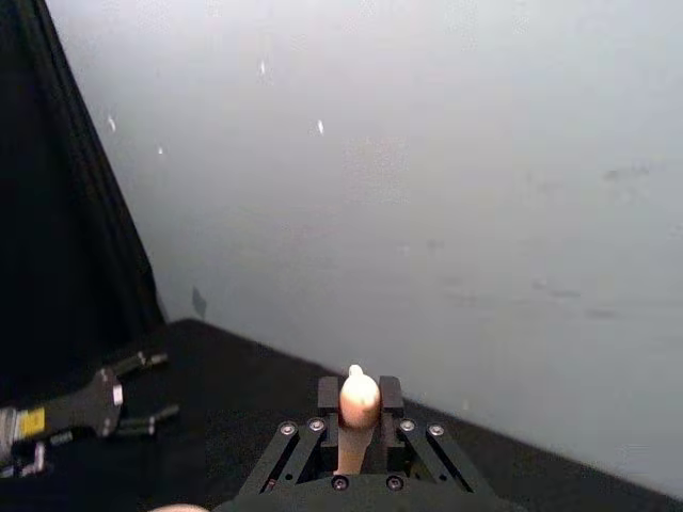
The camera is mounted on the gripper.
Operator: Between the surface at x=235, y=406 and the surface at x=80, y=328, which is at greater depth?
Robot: Out of the surface at x=235, y=406 and the surface at x=80, y=328, the one further from the camera is the surface at x=80, y=328.
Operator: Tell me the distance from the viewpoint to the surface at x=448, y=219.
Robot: In this image, the depth of the surface at x=448, y=219 is roughly 42.3 centimeters.
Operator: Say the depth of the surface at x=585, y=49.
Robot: The surface at x=585, y=49 sits 29.8 centimeters from the camera.
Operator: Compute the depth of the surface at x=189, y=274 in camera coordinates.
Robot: Measured from the camera, the surface at x=189, y=274 is 90.1 centimeters away.
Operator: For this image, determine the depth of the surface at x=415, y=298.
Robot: The camera depth at the surface at x=415, y=298 is 49.0 centimeters.
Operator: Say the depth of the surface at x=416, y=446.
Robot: The surface at x=416, y=446 appears at a camera distance of 12.6 centimeters.
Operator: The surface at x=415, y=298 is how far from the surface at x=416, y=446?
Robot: The vector from the surface at x=416, y=446 to the surface at x=415, y=298 has a length of 36.9 centimeters.
